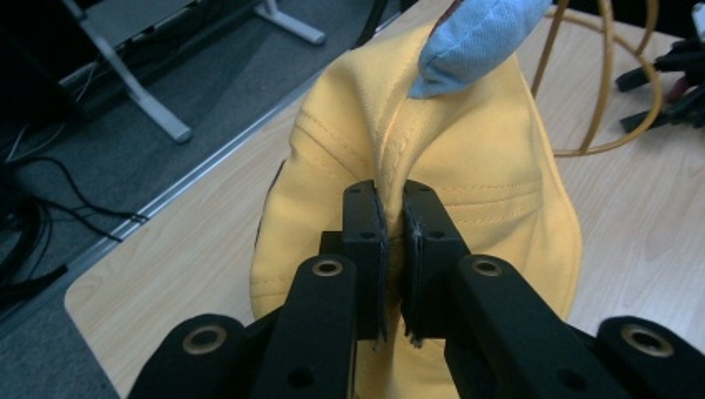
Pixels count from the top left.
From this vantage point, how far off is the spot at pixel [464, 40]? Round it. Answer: I'd estimate 9 cm.
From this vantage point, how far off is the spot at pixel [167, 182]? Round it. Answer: I'd estimate 130 cm.
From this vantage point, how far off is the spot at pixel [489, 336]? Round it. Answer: I'd estimate 6 cm.
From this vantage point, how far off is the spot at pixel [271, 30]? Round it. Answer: I'd estimate 175 cm.
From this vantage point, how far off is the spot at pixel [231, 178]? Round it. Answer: I'd estimate 48 cm.
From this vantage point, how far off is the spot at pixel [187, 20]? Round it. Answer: I'd estimate 191 cm.
